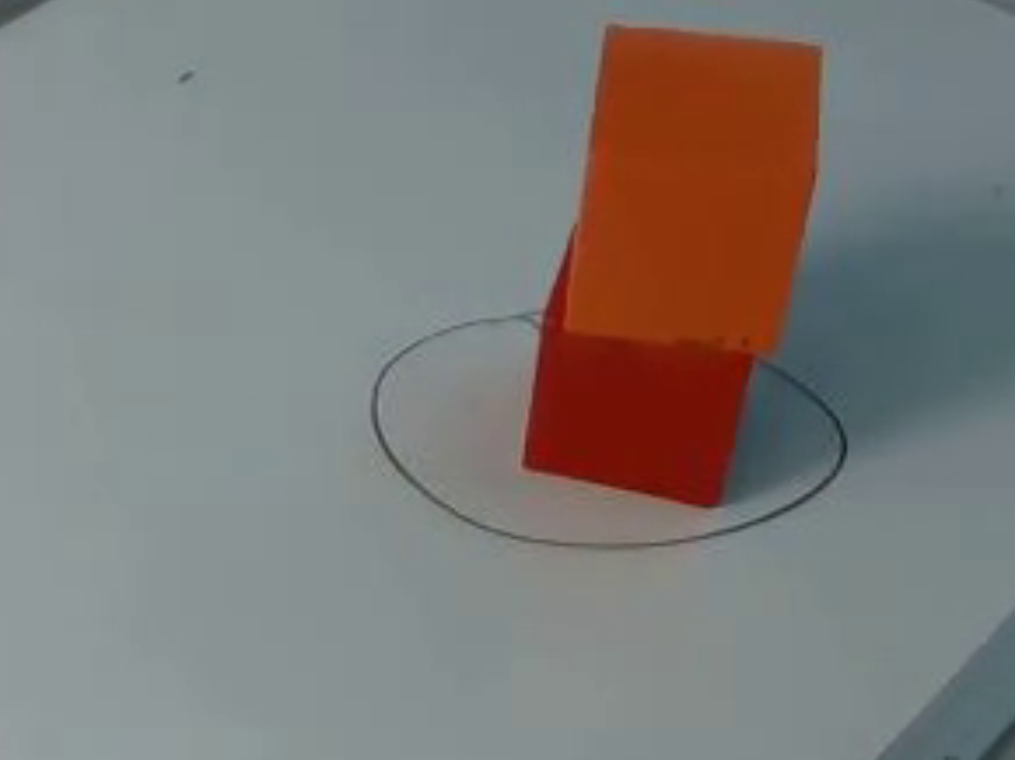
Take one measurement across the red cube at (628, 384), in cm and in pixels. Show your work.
Real size ~ 5.0 cm
Edge pixels: (536, 364), (744, 411)
Apparent size = sqrt((744 - 536)**2 + (411 - 364)**2) = 213 px
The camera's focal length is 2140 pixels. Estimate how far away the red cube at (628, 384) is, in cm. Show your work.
Distance = focal length * real size / apparent size = 2140 * 5.0 / 213 = 50.2 cm
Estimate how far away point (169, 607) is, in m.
0.507
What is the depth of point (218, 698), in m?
0.489
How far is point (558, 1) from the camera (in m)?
0.681
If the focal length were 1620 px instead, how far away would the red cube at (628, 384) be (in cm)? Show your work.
Distance = focal length * real size / apparent size = 1620 * 5.0 / 213 = 38.0 cm
